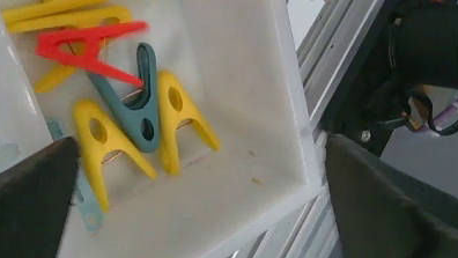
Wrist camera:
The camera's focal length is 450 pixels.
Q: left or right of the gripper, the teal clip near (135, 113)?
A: left
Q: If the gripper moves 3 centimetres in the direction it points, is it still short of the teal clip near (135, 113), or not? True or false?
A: true
